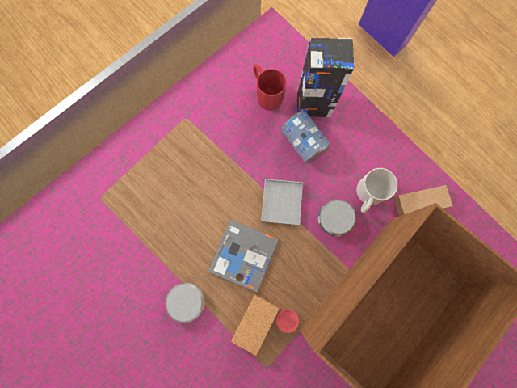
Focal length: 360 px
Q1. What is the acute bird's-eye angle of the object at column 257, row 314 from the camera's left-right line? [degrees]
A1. 62°

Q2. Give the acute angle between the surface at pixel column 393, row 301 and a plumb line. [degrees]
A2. 90°

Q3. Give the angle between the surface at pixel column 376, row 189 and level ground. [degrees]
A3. 0°

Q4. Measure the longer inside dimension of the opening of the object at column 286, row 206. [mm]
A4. 101 millimetres

